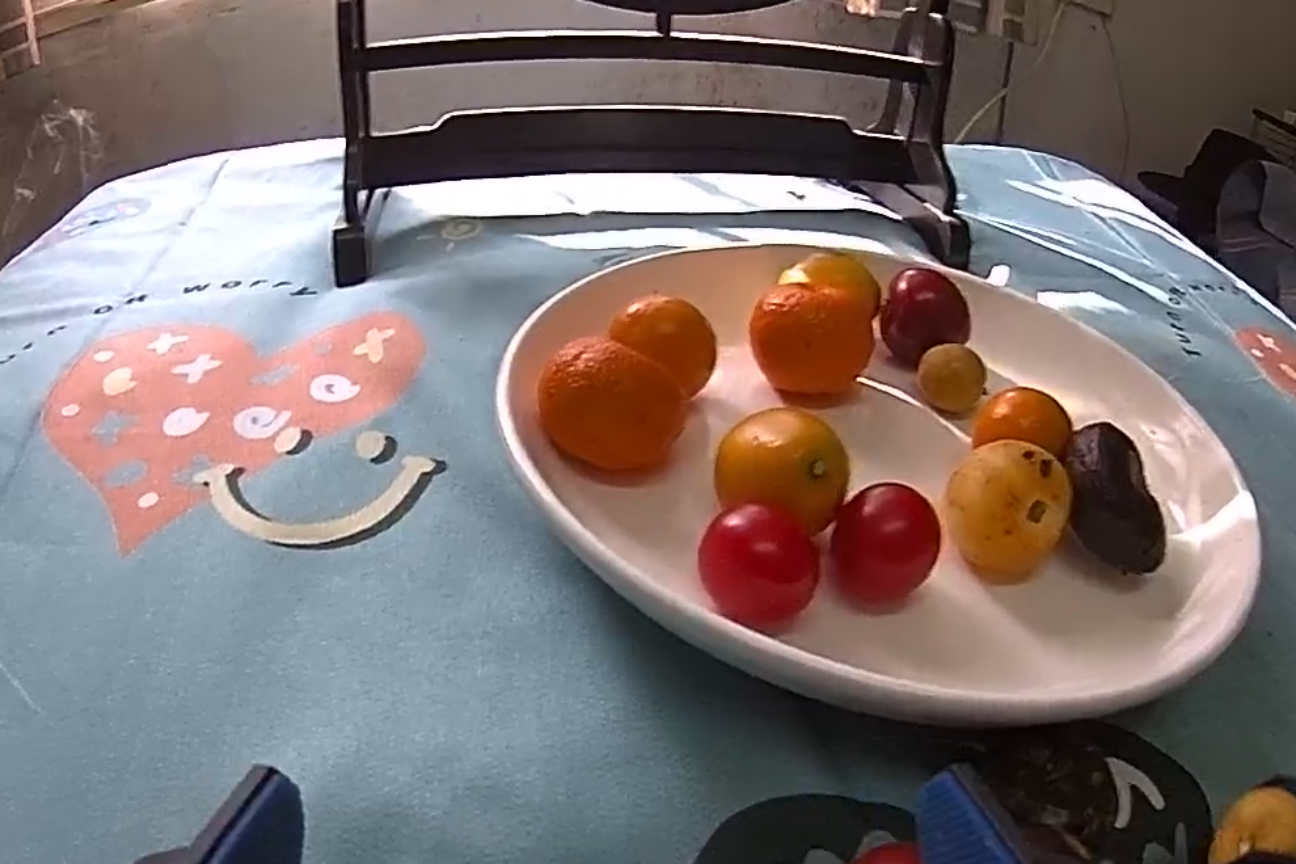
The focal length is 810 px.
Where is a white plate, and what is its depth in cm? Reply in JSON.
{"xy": [1077, 640], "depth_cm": 19.9}
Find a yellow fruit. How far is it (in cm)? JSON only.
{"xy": [779, 456], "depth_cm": 20.1}
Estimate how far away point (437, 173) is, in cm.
40.9
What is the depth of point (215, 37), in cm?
78.8
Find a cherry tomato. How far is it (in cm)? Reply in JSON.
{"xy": [887, 534], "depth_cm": 19.5}
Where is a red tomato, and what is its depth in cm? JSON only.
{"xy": [756, 563], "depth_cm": 18.8}
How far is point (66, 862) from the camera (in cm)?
14.4
